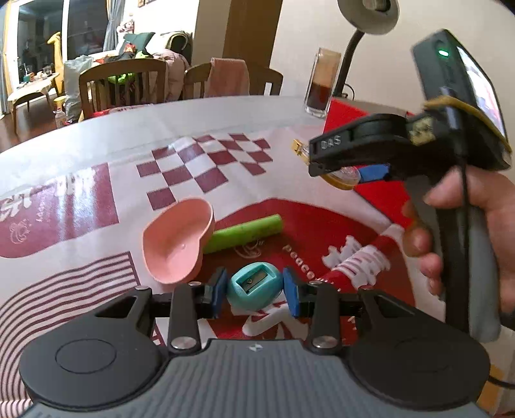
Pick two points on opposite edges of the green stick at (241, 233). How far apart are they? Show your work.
True size ≈ 1.9 cm
Opposite edges: (239, 224), (245, 244)
Apparent size = √((245 - 239)² + (244 - 224)²) = 21 px
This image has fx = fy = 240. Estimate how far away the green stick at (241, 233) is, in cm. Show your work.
Distance from the camera = focal length · true size / apparent size = 240 · 1.9 / 21 = 21.7 cm
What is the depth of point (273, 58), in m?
1.02
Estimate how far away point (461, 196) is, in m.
0.10
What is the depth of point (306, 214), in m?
0.27
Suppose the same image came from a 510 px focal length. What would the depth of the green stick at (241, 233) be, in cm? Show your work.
Distance from the camera = focal length · true size / apparent size = 510 · 1.9 / 21 = 46.1 cm
